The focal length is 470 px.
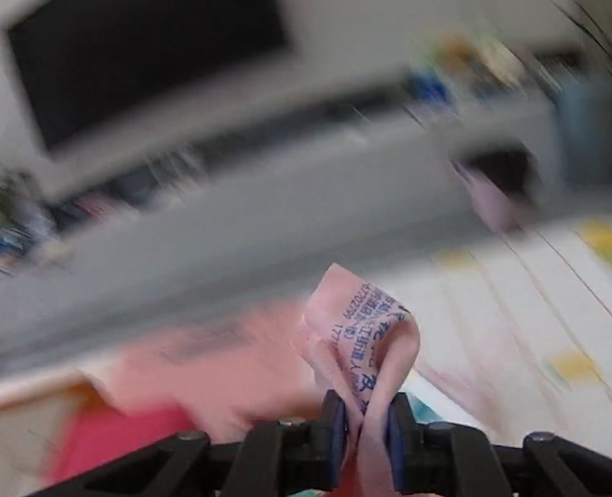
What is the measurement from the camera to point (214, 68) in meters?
1.668

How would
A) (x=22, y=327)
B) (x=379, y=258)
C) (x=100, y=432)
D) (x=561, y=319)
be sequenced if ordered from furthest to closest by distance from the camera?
(x=22, y=327) > (x=379, y=258) > (x=561, y=319) > (x=100, y=432)

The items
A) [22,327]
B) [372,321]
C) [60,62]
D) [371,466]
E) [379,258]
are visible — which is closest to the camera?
[371,466]

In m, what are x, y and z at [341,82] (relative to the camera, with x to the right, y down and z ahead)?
(0.126, -0.659, 1.769)

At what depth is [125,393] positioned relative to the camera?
0.541 m

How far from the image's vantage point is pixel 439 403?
0.331 metres

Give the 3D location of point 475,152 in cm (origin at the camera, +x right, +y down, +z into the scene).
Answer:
(53.6, -31.8, 141.0)

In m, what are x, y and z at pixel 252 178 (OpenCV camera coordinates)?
(-0.198, -0.256, 1.693)

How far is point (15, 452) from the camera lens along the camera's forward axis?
440 mm

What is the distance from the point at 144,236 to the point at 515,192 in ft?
4.517

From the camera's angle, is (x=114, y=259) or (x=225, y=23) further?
(x=114, y=259)

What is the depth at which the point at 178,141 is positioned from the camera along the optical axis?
1.898m

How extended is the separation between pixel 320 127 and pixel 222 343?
1436mm

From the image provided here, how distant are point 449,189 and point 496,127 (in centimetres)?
29.3

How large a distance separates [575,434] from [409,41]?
1.692 meters

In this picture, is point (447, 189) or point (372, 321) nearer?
point (372, 321)

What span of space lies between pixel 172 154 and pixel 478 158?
1.217m

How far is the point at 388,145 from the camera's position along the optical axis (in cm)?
161.5

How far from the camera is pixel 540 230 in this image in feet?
4.309

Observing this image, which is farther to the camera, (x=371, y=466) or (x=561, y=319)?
(x=561, y=319)

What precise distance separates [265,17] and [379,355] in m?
1.693

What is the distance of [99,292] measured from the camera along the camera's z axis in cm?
191.9

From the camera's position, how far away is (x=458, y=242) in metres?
1.402
